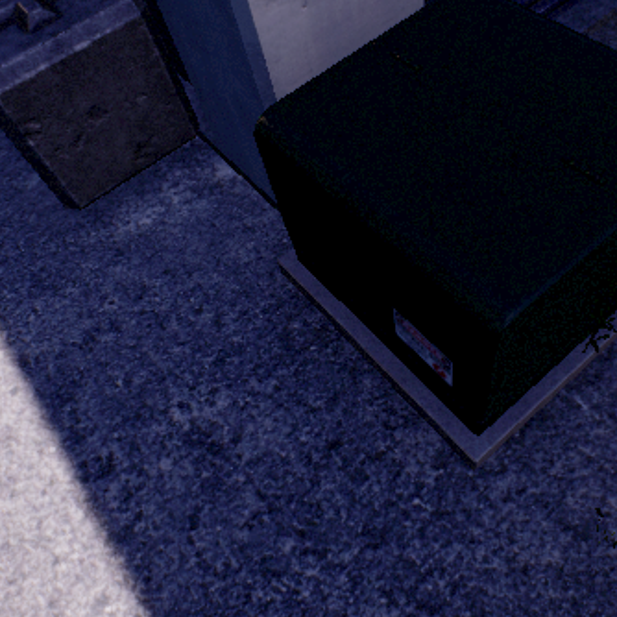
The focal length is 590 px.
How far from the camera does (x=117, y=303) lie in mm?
3503

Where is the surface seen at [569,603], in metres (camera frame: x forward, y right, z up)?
(2.32, 1.04, -1.16)

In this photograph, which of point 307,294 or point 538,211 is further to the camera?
point 307,294

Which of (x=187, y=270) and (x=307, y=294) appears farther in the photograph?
(x=187, y=270)

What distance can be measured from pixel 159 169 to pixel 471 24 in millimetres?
2317

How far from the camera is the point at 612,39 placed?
12.7 feet

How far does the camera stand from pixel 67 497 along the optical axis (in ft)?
9.71

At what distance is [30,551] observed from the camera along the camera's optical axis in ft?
9.38

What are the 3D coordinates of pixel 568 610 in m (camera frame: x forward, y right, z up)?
(2.31, 1.02, -1.18)

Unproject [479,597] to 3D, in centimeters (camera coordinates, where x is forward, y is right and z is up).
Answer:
(240, 69, -116)

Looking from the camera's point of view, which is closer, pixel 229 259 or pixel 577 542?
pixel 577 542

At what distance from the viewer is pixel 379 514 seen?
2.63 metres

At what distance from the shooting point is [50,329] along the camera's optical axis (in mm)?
3497

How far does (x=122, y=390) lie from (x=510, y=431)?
77.6 inches

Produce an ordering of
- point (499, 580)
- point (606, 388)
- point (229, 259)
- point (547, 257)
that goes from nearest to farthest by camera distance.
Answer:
point (547, 257) < point (499, 580) < point (606, 388) < point (229, 259)

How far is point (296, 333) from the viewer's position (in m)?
3.18

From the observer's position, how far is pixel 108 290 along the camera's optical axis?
11.7 feet

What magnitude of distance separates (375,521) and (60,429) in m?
1.69

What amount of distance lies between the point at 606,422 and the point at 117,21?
123 inches

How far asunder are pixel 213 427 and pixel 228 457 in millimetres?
177

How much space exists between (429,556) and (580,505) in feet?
2.23

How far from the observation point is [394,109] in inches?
90.5

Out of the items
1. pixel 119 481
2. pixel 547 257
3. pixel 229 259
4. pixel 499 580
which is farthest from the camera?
pixel 229 259
